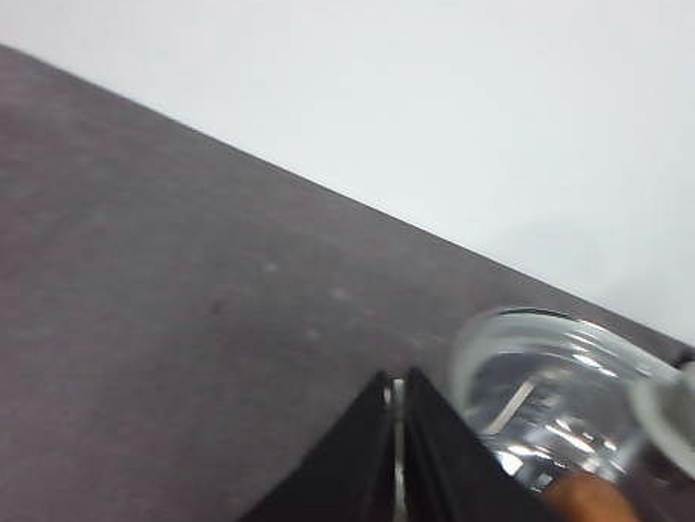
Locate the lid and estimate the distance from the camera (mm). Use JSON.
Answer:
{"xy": [556, 392], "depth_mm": 437}

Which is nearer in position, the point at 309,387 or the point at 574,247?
the point at 309,387

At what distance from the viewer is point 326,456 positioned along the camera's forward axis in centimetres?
9.6

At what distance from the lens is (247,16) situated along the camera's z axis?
0.701 meters

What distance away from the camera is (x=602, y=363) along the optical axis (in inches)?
17.16

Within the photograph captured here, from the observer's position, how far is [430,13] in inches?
26.95

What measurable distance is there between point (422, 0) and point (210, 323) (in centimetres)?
38.4

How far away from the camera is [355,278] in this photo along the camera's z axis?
0.662 m

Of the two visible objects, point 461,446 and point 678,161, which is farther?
point 678,161

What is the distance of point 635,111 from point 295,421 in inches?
19.58

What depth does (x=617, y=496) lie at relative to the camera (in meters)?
0.374

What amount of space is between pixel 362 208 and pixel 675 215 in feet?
1.182

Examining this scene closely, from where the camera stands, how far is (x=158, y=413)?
1.424 feet

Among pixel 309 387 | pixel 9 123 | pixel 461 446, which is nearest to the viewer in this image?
pixel 461 446

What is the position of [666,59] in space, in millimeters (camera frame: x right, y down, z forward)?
(329, -208, 688)

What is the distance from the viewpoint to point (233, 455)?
0.432 metres

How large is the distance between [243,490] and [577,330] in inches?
8.70

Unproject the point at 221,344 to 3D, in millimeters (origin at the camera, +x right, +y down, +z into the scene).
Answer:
(-88, 59, 507)
